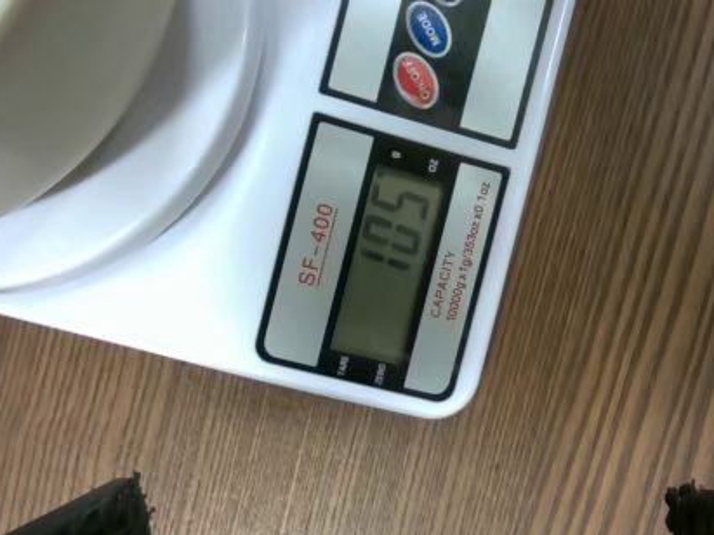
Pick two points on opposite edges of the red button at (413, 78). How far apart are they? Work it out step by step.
Real size ≈ 1.6 cm
Opposite edges: (399, 56), (432, 105)
Size in pixels = √((432 − 399)² + (105 − 56)²) = 59 px
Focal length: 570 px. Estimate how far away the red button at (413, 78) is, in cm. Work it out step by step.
Distance from the camera = focal length × real size / size in pixels = 570 × 1.6 / 59 = 15.5 cm
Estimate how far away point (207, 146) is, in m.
0.139
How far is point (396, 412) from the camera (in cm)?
15.9
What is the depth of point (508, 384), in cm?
17.4
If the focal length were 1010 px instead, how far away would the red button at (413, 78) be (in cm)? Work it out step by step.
Distance from the camera = focal length × real size / size in pixels = 1010 × 1.6 / 59 = 27.4 cm
